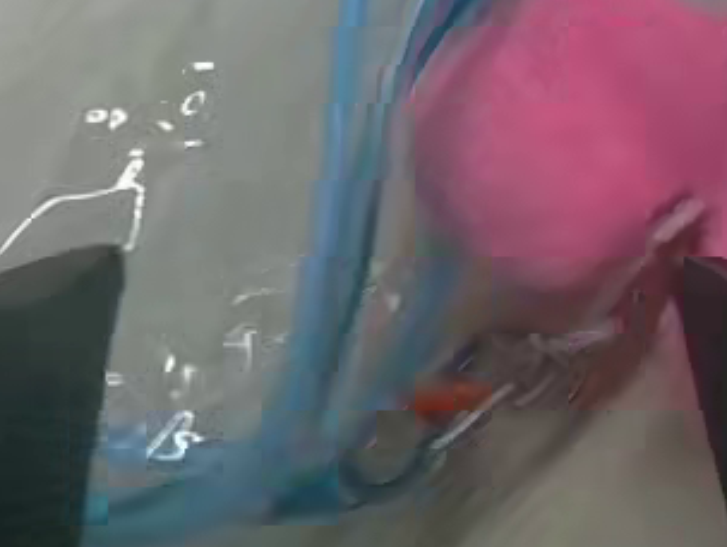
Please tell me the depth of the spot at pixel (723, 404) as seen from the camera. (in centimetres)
That's 9 cm.

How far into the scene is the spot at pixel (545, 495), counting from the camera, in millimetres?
The depth is 125 mm.

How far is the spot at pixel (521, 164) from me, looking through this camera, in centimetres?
I'd say 11 cm.

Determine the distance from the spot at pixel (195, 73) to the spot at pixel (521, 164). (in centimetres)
7 cm or so.

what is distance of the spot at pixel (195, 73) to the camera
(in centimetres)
The camera is 16 cm from the spot at pixel (195, 73).

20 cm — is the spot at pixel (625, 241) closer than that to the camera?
Yes.

